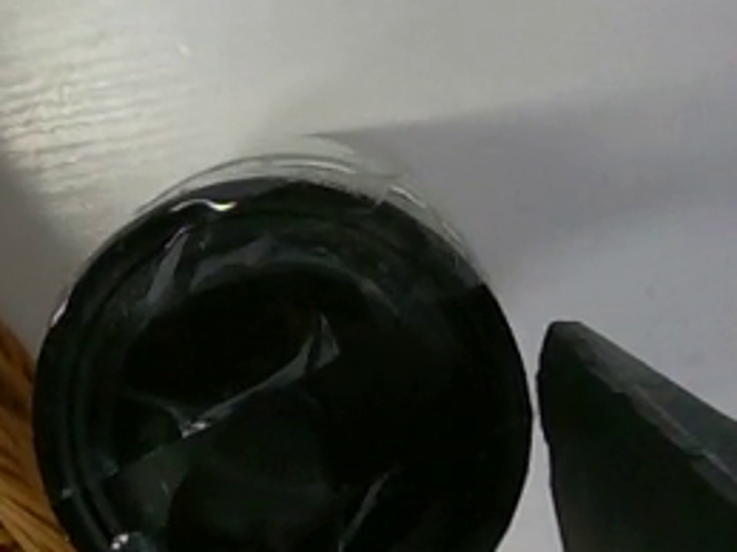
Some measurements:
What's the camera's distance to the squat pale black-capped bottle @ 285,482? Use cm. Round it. 13 centimetres.
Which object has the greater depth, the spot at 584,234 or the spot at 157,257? The spot at 584,234.
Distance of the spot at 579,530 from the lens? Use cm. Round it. 13 centimetres.
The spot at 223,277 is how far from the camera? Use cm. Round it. 13 centimetres.
